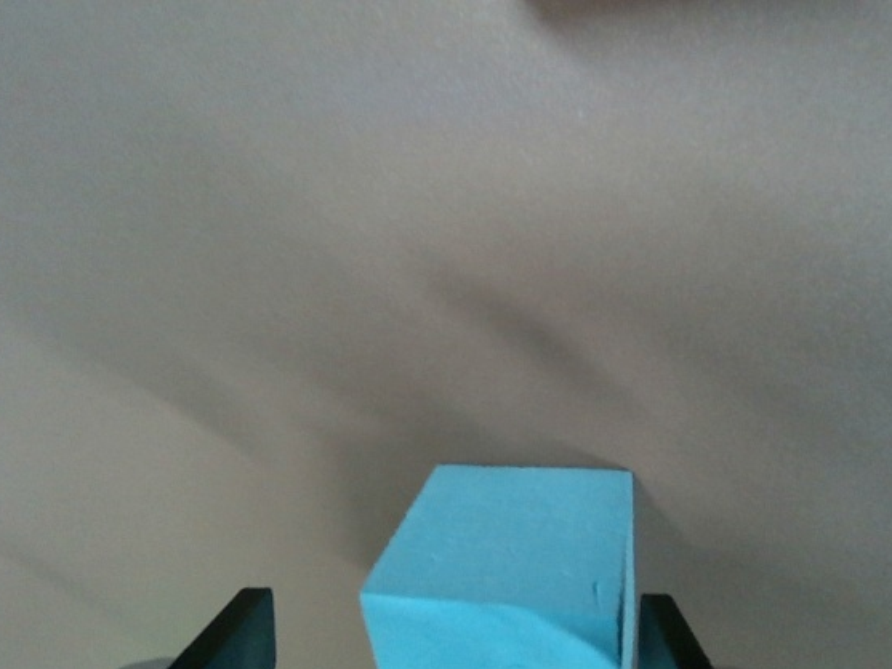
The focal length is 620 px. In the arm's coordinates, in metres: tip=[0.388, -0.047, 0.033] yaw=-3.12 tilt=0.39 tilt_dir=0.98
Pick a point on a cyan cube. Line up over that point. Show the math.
Cyan cube: pixel (508, 624)
Going straight down, the gripper lands at: (457, 625)
Offset right in the picture ≈ 0.017 m
Offset up in the picture ≈ 0.018 m
Picture right, in the arm's axes = (cos(yaw), sin(yaw)) = (cos(-3.12), sin(-3.12)) = (-1.000, -0.022)
Picture up, in the arm's axes = (-sin(yaw), cos(yaw)) = (0.022, -1.000)
Move = offset right × picture right + offset up × picture up = 0.017 × (-1.000, -0.022) + 0.018 × (0.022, -1.000) = (-0.017, -0.018) m
Target = tip + move = (0.388, -0.047) + (-0.017, -0.018) = (0.371, -0.065) m
Distance to move = √((-0.017)² + (-0.018)²) = 0.025 m
Already lined up (within 0.02 m)? 0.025 ≥ 0.02, so no
